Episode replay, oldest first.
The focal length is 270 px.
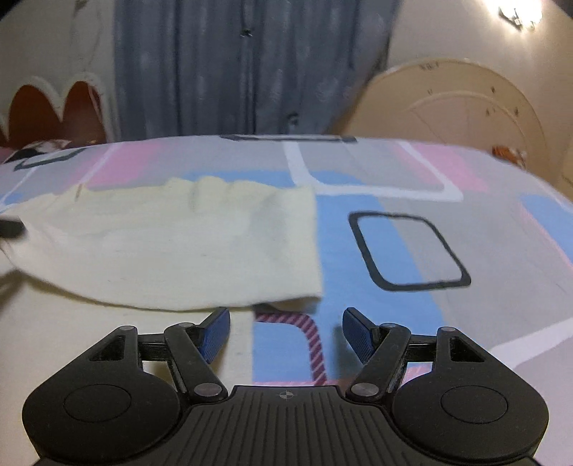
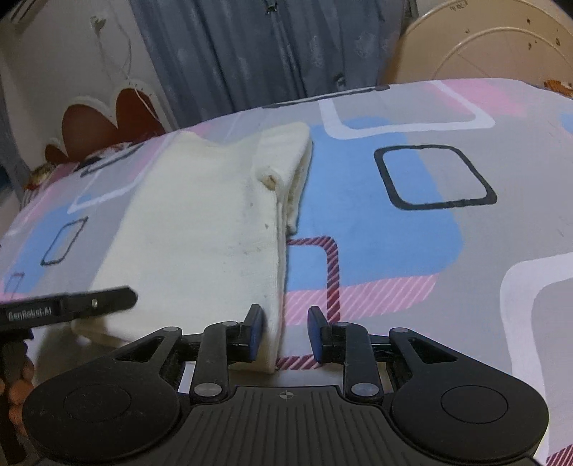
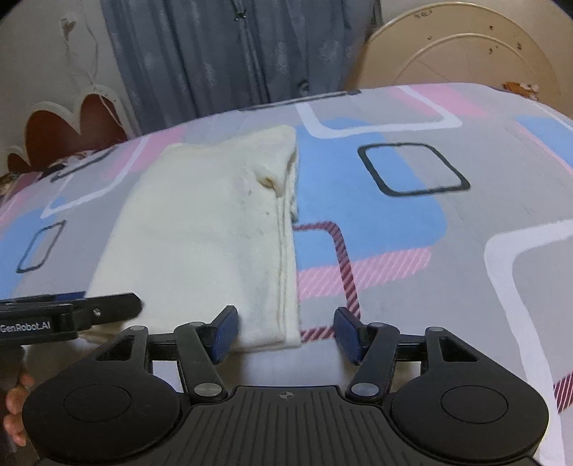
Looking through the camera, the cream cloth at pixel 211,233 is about 188 mm away.
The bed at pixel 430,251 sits 184 mm from the camera.
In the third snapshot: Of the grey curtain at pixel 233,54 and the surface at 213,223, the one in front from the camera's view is the surface at 213,223.
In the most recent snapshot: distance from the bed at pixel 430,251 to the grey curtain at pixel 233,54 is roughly 1314 mm
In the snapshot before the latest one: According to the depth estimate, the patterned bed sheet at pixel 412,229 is 187 mm from the camera.
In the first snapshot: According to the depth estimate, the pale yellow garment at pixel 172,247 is 214 mm from the camera.
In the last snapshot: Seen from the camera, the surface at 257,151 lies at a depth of 262 mm.
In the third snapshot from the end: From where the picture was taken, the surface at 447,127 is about 1181 mm away.
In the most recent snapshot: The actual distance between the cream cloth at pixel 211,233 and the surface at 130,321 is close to 85 mm.
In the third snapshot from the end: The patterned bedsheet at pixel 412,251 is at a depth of 233 mm.
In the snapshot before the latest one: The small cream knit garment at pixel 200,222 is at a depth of 197 mm.
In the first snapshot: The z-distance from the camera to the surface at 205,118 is 1156 mm.
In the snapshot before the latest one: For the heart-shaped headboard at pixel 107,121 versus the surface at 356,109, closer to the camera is the surface at 356,109.
